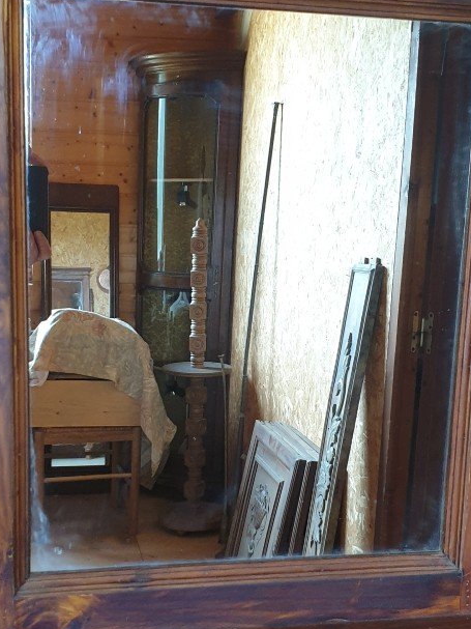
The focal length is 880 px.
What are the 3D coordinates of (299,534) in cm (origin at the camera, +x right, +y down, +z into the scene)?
(8, 28, 109)

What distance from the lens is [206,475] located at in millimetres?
1079

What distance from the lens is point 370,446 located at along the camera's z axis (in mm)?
1111

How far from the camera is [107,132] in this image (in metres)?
1.00

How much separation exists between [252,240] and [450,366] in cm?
30

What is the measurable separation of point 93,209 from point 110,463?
30 centimetres

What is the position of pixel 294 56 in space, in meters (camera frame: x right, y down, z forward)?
(0.07, -0.30, 1.04)

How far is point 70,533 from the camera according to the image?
1.02 metres

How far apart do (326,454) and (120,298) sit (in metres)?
0.33

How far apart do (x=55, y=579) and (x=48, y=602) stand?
0.09ft

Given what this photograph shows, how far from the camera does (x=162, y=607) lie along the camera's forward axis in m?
1.02

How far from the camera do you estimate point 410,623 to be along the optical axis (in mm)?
1079

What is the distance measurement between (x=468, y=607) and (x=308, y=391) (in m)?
0.35

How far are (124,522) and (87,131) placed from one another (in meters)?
0.46

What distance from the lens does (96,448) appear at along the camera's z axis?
1.04 metres

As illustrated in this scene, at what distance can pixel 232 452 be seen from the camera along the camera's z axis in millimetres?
1083

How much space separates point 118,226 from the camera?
3.38 feet

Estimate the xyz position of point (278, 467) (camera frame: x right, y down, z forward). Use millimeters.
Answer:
(55, 193, 1089)
